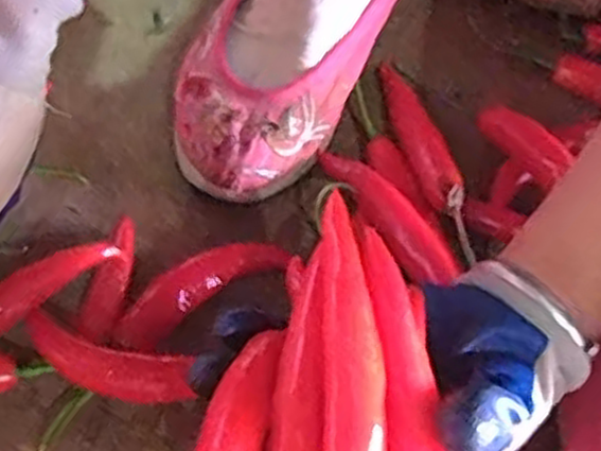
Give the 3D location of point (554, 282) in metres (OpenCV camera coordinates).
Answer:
(0.105, 0.025, 0.348)

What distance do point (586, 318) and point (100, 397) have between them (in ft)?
0.717

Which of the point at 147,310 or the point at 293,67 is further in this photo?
the point at 293,67

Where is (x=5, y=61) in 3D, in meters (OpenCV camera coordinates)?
(-0.120, -0.067, 0.320)

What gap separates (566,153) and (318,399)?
0.272m

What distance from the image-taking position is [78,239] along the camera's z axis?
0.433 meters

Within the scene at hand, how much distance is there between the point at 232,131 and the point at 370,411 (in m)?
0.218

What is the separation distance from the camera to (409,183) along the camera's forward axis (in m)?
0.452

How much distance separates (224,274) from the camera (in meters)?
0.413

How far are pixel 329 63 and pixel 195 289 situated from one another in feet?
0.479

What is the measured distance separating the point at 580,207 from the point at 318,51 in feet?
0.551

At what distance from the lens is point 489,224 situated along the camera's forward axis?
467 mm

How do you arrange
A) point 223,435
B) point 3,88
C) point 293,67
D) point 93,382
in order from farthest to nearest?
point 293,67 → point 93,382 → point 3,88 → point 223,435

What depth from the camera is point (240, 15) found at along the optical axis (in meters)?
0.466

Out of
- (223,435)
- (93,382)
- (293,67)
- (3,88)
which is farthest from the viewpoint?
(293,67)

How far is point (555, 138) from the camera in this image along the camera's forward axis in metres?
0.475

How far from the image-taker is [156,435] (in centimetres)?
36.3

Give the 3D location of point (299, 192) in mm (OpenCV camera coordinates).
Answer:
(-1, -18, 461)

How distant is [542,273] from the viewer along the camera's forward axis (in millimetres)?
351

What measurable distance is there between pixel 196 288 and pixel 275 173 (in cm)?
7.8

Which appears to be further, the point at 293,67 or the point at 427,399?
the point at 293,67

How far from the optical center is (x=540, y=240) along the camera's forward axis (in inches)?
14.00

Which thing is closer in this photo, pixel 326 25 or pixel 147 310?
pixel 147 310
